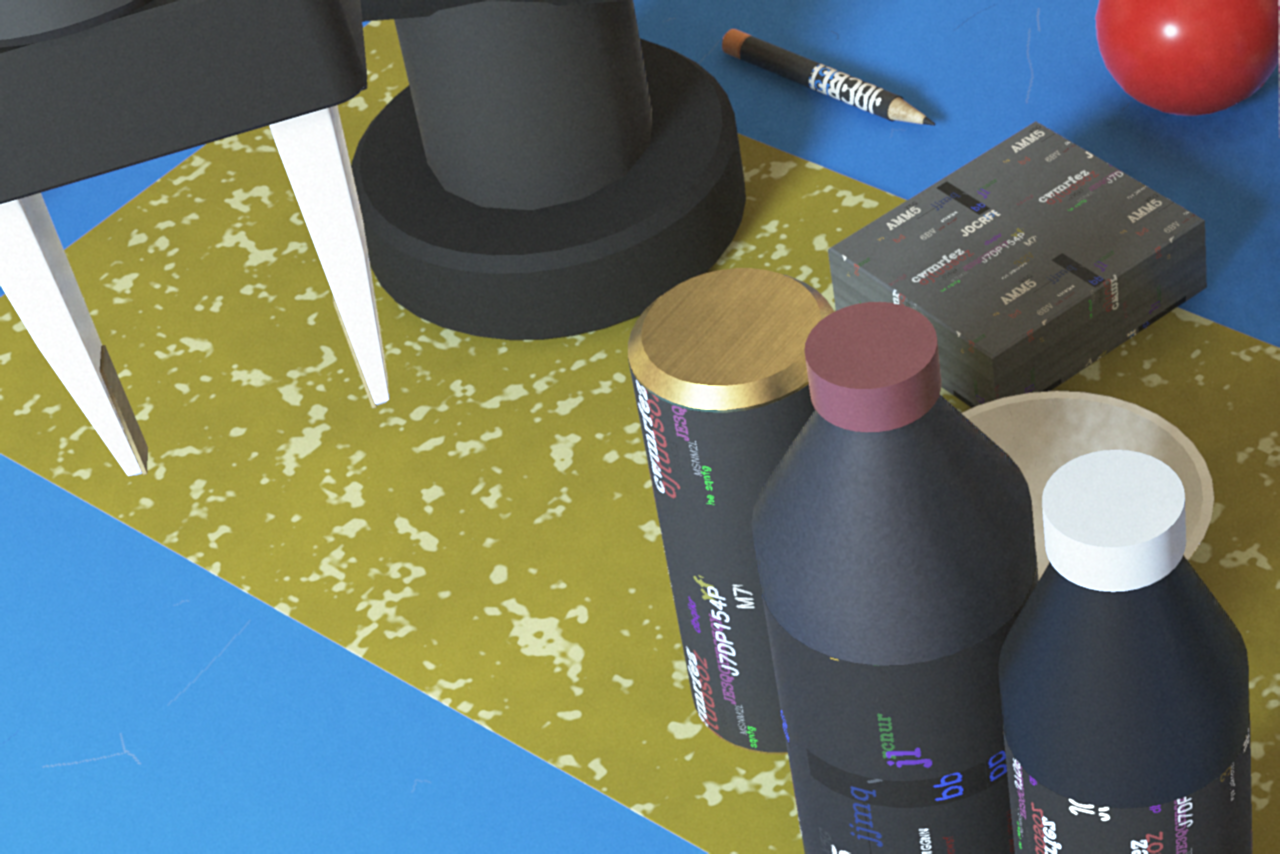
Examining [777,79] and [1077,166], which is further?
[777,79]

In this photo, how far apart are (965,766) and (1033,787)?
2.07 inches

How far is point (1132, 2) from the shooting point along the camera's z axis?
1.013m

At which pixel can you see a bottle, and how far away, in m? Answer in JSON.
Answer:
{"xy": [892, 597], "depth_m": 0.724}

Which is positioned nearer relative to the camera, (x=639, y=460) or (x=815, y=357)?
(x=815, y=357)

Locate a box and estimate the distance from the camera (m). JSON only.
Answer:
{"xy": [1027, 264], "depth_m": 0.954}

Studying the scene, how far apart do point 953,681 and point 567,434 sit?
253mm

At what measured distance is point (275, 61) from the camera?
58.3cm

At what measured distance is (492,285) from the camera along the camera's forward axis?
0.986 meters

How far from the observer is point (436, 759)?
0.877m

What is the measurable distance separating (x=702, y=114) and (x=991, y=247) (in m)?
0.115

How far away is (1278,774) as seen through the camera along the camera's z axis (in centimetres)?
83.0

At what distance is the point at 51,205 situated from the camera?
1.096 meters

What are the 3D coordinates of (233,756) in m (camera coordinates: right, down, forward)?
(-0.114, 0.093, 0.889)

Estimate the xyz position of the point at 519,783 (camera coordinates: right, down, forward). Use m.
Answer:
(-0.033, 0.098, 0.866)

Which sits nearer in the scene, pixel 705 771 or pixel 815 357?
pixel 815 357

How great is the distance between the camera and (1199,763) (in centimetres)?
69.3

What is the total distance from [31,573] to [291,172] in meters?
0.373

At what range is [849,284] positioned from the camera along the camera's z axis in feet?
3.195
